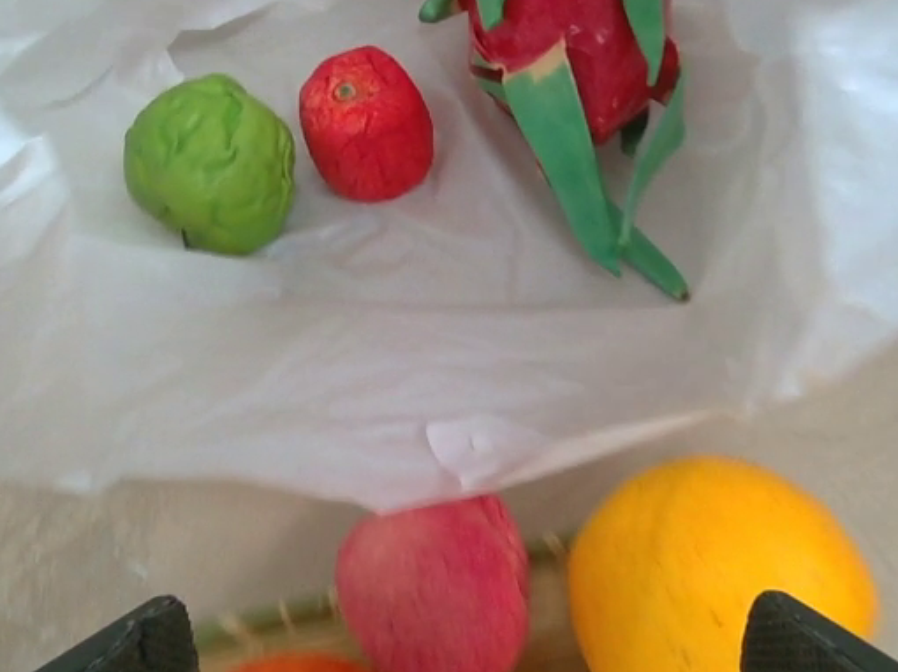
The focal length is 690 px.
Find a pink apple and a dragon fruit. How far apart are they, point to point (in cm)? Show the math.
Pink apple: pixel (434, 593), depth ≈ 18.1 cm
Dragon fruit: pixel (562, 44), depth ≈ 26.8 cm
Gap across the image ≈ 19.5 cm
Depth gap = 26.8 − 18.1 = 8.7 cm
Straight-line distance = √(gap across the image² + depth gap²) = √(19.5² + 8.7²) = 21.4 cm
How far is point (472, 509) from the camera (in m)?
0.200
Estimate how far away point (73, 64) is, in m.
0.397
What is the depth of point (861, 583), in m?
0.166
